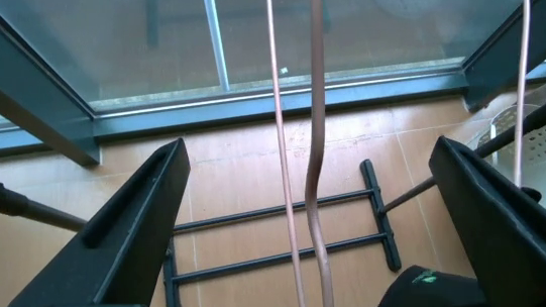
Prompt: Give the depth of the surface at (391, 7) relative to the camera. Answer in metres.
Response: Roughly 0.998m.

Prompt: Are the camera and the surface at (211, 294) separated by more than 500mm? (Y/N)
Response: Y.

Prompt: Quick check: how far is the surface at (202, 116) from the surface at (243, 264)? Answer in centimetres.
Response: Somewhere around 55.4cm.

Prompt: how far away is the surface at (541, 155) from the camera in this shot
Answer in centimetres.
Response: Looks like 113.6cm.

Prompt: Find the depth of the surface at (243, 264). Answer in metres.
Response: That's 1.082m.

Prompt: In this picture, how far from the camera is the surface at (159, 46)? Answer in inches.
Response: Depth: 39.0in.

